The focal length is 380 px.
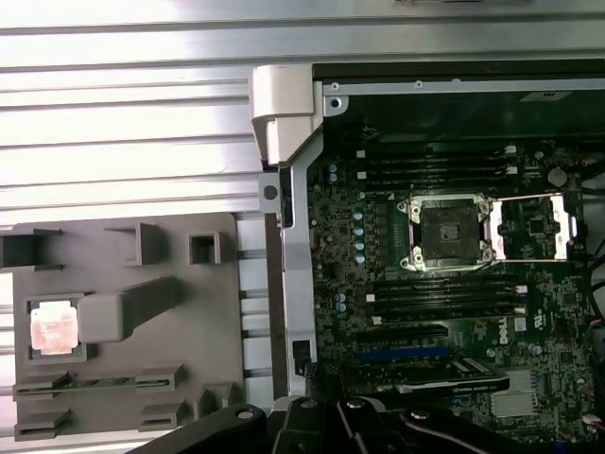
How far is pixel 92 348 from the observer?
0.361 m

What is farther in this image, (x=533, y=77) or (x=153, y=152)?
(x=153, y=152)

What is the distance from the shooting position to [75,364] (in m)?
0.363

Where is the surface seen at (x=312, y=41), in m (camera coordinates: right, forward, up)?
(0.012, 0.387, 0.198)

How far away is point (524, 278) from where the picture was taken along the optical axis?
37.2cm

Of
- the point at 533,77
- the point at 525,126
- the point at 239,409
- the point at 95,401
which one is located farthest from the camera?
the point at 95,401

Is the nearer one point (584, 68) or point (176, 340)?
point (584, 68)

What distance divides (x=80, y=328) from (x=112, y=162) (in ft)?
0.671

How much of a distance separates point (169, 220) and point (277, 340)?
15.9cm

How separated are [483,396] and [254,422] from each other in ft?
1.136

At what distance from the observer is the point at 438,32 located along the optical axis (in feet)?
1.290

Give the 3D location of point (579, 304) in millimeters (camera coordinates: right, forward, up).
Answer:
(281, 375, -73)

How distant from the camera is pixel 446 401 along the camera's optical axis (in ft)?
1.181

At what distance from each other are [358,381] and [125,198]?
0.927 feet

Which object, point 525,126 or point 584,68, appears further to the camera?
point 525,126

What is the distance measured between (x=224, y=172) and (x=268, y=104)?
17.7 cm

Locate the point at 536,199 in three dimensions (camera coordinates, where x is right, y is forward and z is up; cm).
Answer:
(23.8, 37.6, 3.4)

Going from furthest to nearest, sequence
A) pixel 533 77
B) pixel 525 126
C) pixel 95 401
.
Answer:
pixel 95 401, pixel 525 126, pixel 533 77

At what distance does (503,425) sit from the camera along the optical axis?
366 mm

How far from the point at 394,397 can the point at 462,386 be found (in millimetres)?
54

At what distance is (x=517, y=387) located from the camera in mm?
362

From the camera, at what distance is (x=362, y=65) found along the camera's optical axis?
216mm

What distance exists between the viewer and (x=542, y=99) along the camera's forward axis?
25.0 cm
